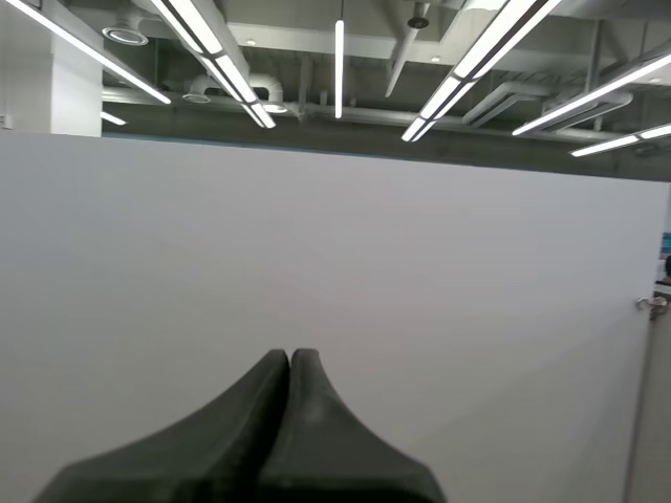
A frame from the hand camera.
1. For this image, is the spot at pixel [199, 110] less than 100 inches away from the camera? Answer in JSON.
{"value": false}
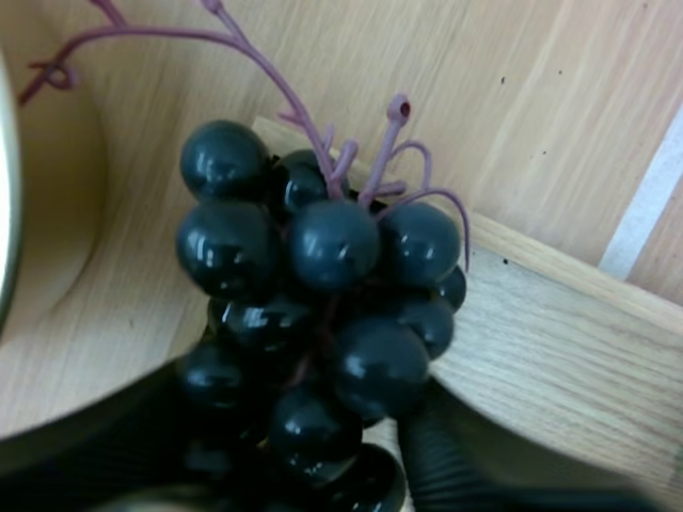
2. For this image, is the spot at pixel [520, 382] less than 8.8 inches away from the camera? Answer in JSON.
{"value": true}
